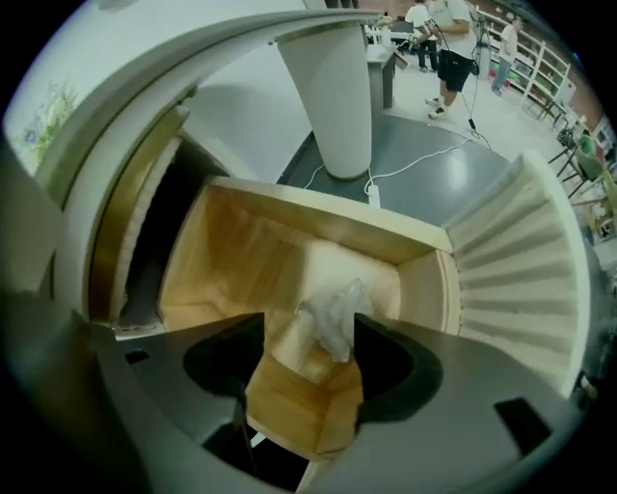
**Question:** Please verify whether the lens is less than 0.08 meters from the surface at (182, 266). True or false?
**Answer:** false

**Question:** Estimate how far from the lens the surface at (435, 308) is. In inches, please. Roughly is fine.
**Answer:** 3 inches

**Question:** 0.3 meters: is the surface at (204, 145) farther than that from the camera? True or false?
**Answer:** false

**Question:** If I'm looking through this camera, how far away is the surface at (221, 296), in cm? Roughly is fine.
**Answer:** 24 centimeters

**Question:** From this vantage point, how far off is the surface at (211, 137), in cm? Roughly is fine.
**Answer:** 14 centimeters

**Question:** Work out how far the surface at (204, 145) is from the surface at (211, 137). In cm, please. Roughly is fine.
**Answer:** 2 centimeters

